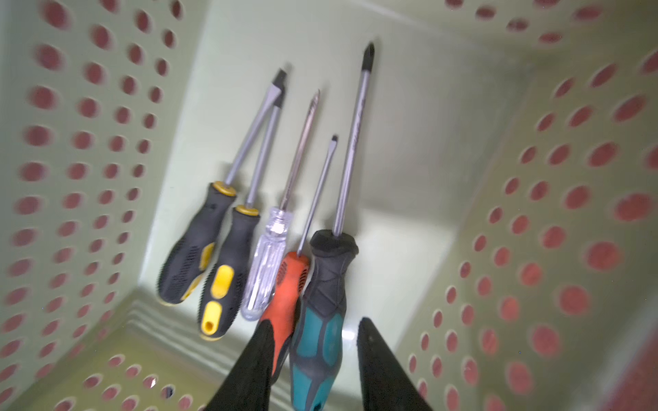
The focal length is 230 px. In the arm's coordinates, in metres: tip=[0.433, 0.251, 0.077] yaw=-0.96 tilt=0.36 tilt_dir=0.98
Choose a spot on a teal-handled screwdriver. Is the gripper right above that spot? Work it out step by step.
Teal-handled screwdriver: pixel (326, 285)
Where the gripper would land: (331, 287)
Gap right in the picture ≈ -0.003 m
Gap up in the picture ≈ 0.001 m
Picture right, in the arm's axes = (cos(yaw), sin(yaw)) = (cos(-0.96), sin(-0.96)) = (0.574, -0.819)
Picture up, in the arm's axes = (-sin(yaw), cos(yaw)) = (0.819, 0.574)
Move = gap right · picture right + gap up · picture up = -0.003 · (0.574, -0.819) + 0.001 · (0.819, 0.574) = (-0.001, 0.003) m
New position = tip + move = (0.433, 0.251) + (-0.001, 0.003) = (0.432, 0.254) m
Length of the move = √((-0.001)² + 0.003²) = 0.003 m
Lined up (within 0.02 m)? 0.003 < 0.02, so yes
